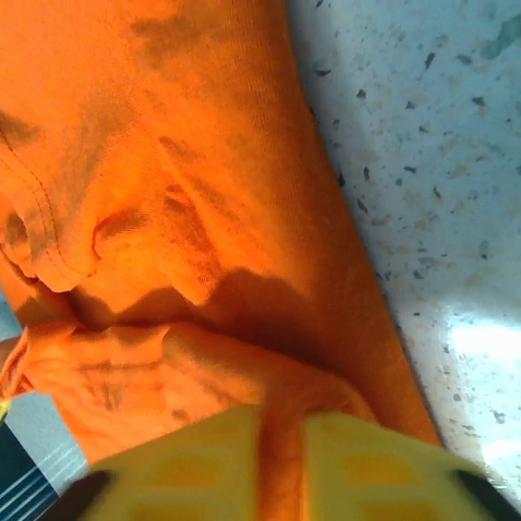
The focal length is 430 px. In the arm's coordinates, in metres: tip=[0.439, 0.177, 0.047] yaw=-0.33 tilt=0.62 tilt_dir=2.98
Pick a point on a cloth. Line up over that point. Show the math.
Cloth: at (124, 155)
Spot straight below the gripper: (291, 410)
Offset right in the picture: about -0.066 m
Offset up in the picture: about 0.043 m
Picture right, in the arm's axes = (cos(yaw), sin(yaw)) = (cos(-0.33), sin(-0.33)) = (0.946, -0.324)
Picture up, in the arm's axes = (-sin(yaw), cos(yaw)) = (0.324, 0.946)
Move = offset right * picture right + offset up * picture up = -0.066 * (0.946, -0.324) + 0.043 * (0.324, 0.946) = (-0.049, 0.062) m
New position = tip + move = (0.439, 0.177) + (-0.049, 0.062) = (0.390, 0.239) m
Length of the move = sqrt((-0.049)^2 + 0.062^2) = 0.079 m
Already lined up (within 0.02 m)? 0.079 >= 0.02, so no
